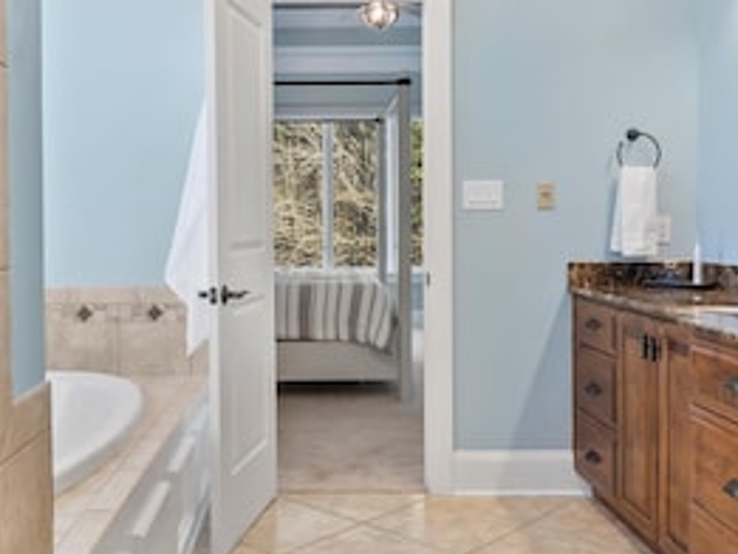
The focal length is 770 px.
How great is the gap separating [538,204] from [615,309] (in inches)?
24.7

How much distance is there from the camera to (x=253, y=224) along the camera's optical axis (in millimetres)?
2872

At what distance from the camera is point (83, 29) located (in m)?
3.02

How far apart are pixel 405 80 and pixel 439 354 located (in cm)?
258

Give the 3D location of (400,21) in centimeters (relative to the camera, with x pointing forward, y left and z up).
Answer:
(564, -21, 190)

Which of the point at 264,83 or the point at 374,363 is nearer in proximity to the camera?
the point at 264,83

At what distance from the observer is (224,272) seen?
259 cm

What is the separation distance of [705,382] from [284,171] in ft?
17.7

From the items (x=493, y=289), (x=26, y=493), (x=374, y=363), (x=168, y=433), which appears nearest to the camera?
(x=26, y=493)

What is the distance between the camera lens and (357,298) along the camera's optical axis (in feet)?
16.3

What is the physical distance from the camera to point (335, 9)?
536cm

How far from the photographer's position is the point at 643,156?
10.6 ft

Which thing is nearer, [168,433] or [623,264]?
[168,433]

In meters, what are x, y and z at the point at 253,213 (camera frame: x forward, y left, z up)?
(2.87, 0.45, 0.24)

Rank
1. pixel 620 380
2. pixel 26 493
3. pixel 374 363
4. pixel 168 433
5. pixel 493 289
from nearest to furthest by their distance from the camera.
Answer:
pixel 26 493, pixel 168 433, pixel 620 380, pixel 493 289, pixel 374 363

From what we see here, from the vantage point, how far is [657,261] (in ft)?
10.6

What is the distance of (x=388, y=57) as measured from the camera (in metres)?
6.07

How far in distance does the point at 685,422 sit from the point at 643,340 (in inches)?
12.5

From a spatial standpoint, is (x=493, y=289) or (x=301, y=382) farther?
(x=301, y=382)

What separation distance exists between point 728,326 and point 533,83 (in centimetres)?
157

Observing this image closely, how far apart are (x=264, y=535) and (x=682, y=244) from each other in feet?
6.64

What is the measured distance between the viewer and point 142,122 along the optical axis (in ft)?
10.1

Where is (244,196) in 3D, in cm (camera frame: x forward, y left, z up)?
(279, 46, 30)
